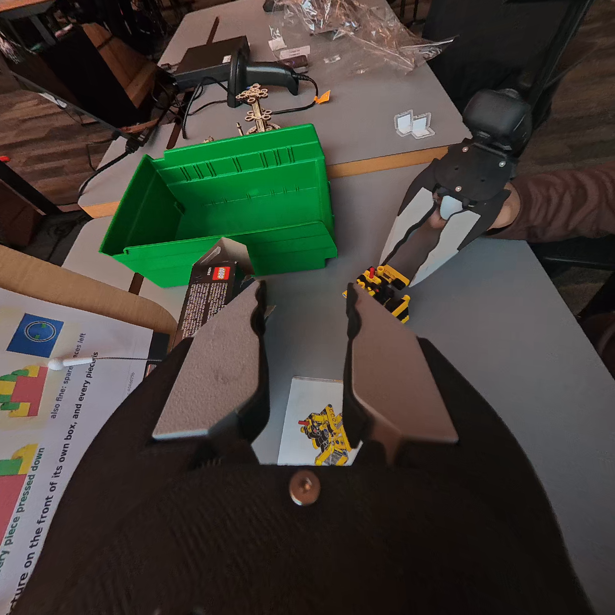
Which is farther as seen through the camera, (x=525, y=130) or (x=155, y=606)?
(x=525, y=130)

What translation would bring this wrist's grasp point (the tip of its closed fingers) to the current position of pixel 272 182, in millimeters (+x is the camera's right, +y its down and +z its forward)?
(-62, -209, 311)

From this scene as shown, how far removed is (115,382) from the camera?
229mm

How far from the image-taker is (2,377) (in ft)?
0.58

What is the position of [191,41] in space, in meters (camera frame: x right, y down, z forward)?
(-0.406, -0.933, 0.906)

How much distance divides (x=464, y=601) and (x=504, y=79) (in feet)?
3.90

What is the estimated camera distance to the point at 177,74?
685 mm

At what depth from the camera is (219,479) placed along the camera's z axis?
51 millimetres

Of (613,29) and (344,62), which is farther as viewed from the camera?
(613,29)

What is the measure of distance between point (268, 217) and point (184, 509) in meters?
0.45

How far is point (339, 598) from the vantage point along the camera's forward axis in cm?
3.8

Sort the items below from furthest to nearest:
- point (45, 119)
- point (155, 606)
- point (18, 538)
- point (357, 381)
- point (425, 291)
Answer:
1. point (45, 119)
2. point (425, 291)
3. point (18, 538)
4. point (357, 381)
5. point (155, 606)

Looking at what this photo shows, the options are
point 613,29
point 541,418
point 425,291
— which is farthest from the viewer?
point 613,29

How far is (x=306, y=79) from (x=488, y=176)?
0.51 m

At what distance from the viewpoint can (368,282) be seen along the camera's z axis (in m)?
0.30

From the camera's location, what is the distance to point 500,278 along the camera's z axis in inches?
13.22

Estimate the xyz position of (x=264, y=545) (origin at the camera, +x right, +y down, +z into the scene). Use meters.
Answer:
(-0.007, 0.039, 0.043)

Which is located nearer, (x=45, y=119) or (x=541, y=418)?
(x=541, y=418)

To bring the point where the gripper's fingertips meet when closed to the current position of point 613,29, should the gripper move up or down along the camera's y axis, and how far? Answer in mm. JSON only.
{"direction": "up", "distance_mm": 2102}

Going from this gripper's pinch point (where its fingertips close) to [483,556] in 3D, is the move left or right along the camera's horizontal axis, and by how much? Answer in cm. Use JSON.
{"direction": "right", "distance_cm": 2.9}

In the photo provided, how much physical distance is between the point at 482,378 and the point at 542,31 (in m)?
1.04

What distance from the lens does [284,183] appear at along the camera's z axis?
464 millimetres

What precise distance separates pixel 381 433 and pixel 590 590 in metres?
0.30

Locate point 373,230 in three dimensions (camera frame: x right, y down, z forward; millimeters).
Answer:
(103, -121, 406)

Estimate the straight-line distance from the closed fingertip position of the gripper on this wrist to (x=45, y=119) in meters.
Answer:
4.19

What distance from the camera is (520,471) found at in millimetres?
56

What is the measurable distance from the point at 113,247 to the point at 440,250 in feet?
1.33
